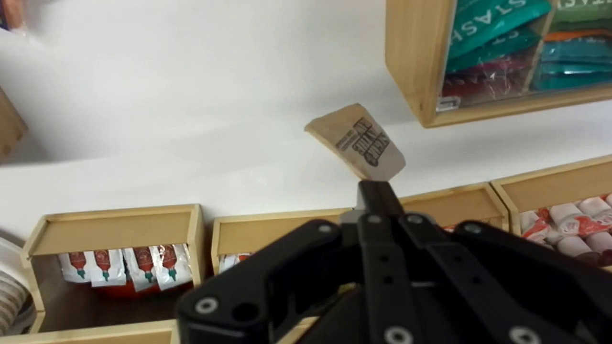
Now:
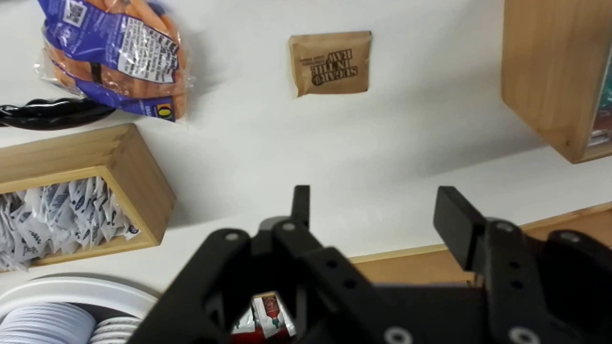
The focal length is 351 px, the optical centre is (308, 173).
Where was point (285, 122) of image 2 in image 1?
[154, 54]
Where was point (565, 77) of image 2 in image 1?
[422, 36]
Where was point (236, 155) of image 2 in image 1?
[98, 85]
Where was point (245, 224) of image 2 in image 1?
[113, 168]
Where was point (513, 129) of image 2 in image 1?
[396, 97]
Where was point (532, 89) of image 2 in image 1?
[403, 50]
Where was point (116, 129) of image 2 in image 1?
out of view
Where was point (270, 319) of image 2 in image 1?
[138, 271]
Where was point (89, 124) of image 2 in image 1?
out of view
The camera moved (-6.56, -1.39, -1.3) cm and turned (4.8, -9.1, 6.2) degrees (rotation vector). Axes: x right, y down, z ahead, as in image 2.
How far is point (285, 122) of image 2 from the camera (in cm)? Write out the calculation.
Match in image 1: (154, 54)
Lens distortion: small
Without the rotation = (154, 54) rotated by (-4.8, 9.1, -6.2) degrees = (210, 104)
Parallax in x = 210 - 285 = -75 px
Pixels from centre = 210 - 308 = -98 px
Depth = (focal length · move right - pixels from centre · move ahead) / parallax = (351 · (-6.56) - (-98) · (-1.3)) / (-75) = (-2302.56 - 127.4) / (-75) = -2429.96 / (-75) = 32.4 cm
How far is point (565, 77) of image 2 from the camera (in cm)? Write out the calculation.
Match in image 1: (422, 36)
Lens distortion: small
Without the rotation = (422, 36) rotated by (-4.8, 9.1, -6.2) degrees = (468, 47)
Parallax in x = 468 - 565 = -97 px
Pixels from centre = 468 - 308 = 160 px
Depth = (focal length · move right - pixels from centre · move ahead) / parallax = (351 · (-6.56) - 160 · (-1.3)) / (-97) = (-2302.56 - (-208)) / (-97) = -2094.56 / (-97) = 21.6 cm
